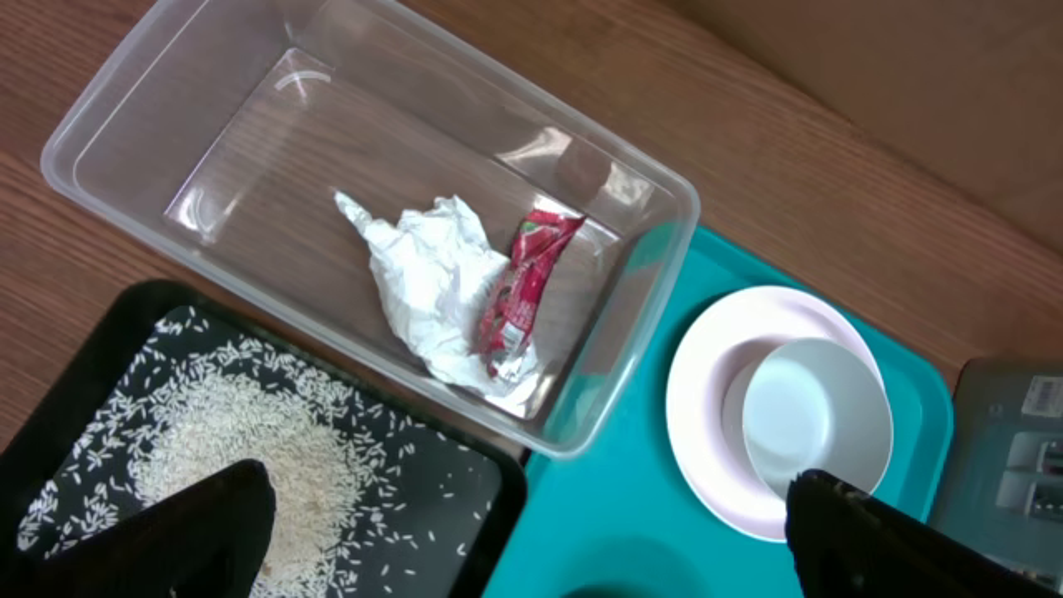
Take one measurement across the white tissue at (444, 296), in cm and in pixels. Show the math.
Real size ≈ 8.4 cm
Edge pixels: (389, 321), (502, 272)
Apparent size = √((502 - 389)² + (321 - 272)²) = 123 px
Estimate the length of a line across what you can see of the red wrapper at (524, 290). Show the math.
Real size ≈ 3.2 cm
Edge pixels: (498, 280), (541, 298)
Apparent size = √((541 - 498)² + (298 - 280)²) = 47 px
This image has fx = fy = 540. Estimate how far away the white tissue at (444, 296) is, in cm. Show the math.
Depth = focal length × real size / apparent size = 540 × 8.4 / 123 = 36.9 cm
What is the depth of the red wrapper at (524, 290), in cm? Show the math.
Depth = focal length × real size / apparent size = 540 × 3.2 / 47 = 36.8 cm
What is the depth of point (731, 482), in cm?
39.9
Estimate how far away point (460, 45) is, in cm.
31.7
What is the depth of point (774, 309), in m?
0.426
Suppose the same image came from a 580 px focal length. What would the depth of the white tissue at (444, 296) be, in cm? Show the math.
Depth = focal length × real size / apparent size = 580 × 8.4 / 123 = 39.6 cm
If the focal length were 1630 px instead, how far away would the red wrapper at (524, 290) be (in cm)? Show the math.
Depth = focal length × real size / apparent size = 1630 × 3.2 / 47 = 111.0 cm
